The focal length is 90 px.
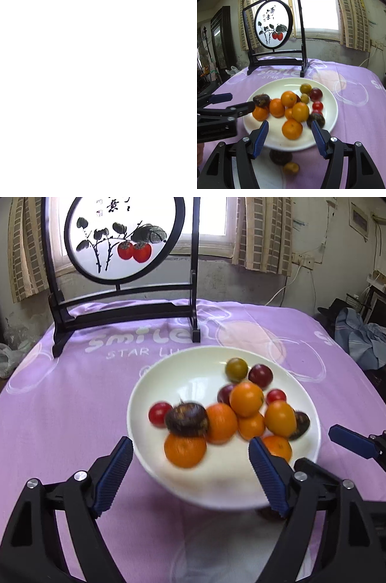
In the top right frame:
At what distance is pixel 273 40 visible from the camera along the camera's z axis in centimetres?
40.2

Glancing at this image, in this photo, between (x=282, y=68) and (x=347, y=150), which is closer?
(x=347, y=150)

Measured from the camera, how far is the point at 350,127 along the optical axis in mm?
179

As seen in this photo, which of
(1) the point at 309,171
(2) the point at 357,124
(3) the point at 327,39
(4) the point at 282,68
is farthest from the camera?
(3) the point at 327,39

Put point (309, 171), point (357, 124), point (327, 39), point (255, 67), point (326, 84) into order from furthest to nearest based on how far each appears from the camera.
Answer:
point (327, 39), point (255, 67), point (326, 84), point (357, 124), point (309, 171)

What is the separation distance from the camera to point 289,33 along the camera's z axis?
0.320 m

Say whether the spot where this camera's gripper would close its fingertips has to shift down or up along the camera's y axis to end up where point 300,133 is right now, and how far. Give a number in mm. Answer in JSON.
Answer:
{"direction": "down", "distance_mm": 34}

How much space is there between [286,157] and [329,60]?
1.064 meters

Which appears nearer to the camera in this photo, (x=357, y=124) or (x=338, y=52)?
(x=357, y=124)

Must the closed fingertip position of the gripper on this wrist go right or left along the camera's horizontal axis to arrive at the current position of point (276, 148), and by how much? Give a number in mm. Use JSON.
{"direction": "left", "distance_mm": 27}

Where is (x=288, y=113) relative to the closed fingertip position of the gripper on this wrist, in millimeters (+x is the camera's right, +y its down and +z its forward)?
(-7, 0, 75)

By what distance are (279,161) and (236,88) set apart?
0.387 metres

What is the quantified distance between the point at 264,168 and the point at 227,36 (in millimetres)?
1730

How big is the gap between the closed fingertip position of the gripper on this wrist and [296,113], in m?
0.044

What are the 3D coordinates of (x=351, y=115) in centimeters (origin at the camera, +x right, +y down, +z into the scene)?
(16.8, 5.6, 20.6)

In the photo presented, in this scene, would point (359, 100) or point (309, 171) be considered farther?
point (359, 100)

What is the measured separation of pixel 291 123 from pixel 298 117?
0.020 m

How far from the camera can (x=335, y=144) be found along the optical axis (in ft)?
0.216

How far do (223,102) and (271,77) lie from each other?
0.916 ft

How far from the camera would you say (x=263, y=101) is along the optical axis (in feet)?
0.659

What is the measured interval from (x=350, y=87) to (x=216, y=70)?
2.062m

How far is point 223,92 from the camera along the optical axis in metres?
0.373

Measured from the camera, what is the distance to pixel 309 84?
0.906ft

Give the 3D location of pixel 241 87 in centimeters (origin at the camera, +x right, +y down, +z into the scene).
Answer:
(-23.8, -3.7, 38.3)

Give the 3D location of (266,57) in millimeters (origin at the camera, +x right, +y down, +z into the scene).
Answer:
(-195, -294, 655)

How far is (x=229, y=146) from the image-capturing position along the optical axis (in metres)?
0.062

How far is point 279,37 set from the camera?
0.364m
